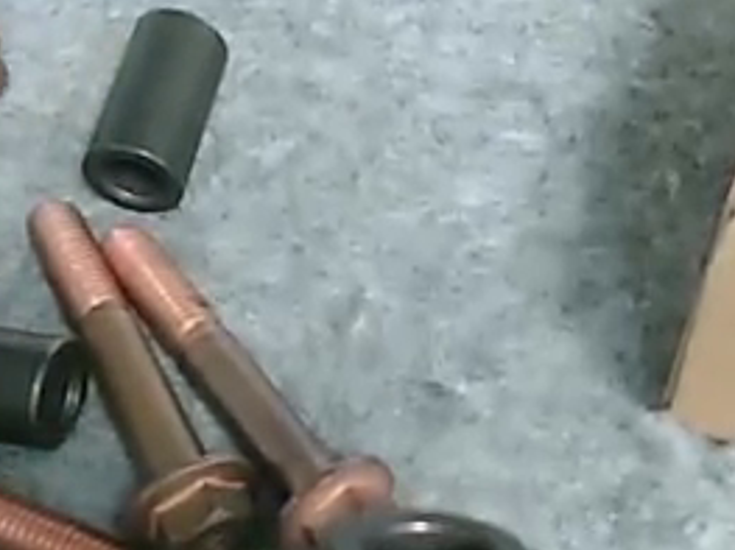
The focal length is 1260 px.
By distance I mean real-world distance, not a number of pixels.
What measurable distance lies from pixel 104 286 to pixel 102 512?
37 mm

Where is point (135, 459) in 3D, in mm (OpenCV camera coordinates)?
(-34, 27, 189)

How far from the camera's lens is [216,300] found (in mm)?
212

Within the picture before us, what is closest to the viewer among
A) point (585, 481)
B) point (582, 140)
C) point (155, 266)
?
point (585, 481)

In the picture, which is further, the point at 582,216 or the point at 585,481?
the point at 582,216

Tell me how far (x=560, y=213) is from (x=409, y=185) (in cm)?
2.7

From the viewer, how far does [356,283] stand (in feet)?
0.696

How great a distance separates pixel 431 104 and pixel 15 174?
0.075 metres

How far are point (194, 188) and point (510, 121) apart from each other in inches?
2.29

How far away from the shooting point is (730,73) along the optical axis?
9.31 inches

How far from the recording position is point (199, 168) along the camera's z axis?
0.229 metres

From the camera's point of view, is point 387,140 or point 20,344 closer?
point 20,344

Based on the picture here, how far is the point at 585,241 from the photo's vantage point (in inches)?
8.44

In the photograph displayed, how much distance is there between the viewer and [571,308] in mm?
206

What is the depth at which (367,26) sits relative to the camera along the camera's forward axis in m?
0.249

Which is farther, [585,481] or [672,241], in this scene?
[672,241]

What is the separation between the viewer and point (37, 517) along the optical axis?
0.602ft

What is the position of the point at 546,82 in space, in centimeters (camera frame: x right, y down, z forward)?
(3.4, -3.6, 23.8)

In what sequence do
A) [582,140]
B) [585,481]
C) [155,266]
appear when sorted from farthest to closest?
1. [582,140]
2. [155,266]
3. [585,481]

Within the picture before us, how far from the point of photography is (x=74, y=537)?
7.15 inches

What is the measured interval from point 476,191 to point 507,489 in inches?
2.32

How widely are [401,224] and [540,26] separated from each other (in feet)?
0.184

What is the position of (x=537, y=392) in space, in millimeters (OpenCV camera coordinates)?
(27, 19, 197)
